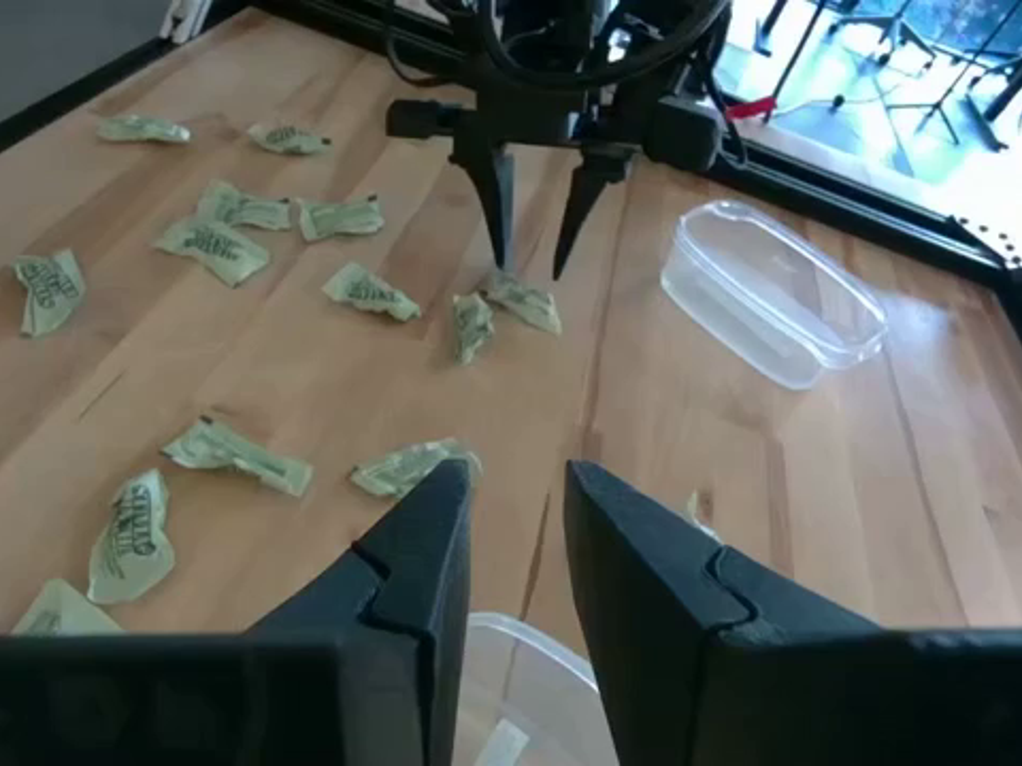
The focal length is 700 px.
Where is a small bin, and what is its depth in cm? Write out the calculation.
Position in the image: (790, 309)
Endpoints: (676, 225), (856, 360)
Size in the image = sqrt((856 - 676)^2 + (360 - 225)^2) = 225 px
True size ≈ 14.0 cm
Distance from the camera = focal length * true size / size in the image = 700 * 14.0 / 225 = 43.6 cm
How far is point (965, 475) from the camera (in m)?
0.434
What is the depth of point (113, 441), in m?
0.301
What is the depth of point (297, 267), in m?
0.406
